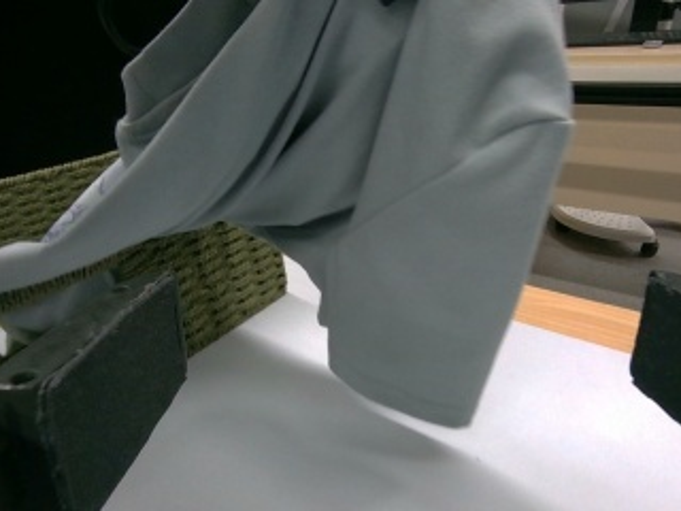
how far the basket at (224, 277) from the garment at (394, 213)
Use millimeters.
roughly 224 millimeters
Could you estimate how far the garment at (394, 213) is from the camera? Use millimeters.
roughly 210 millimeters
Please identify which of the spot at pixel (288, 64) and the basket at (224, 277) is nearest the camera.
the spot at pixel (288, 64)
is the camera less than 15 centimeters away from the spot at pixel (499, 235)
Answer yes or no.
no
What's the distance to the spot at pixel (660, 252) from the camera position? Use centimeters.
roughly 163.5 centimeters
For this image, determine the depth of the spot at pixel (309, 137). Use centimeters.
roughly 22.7 centimeters
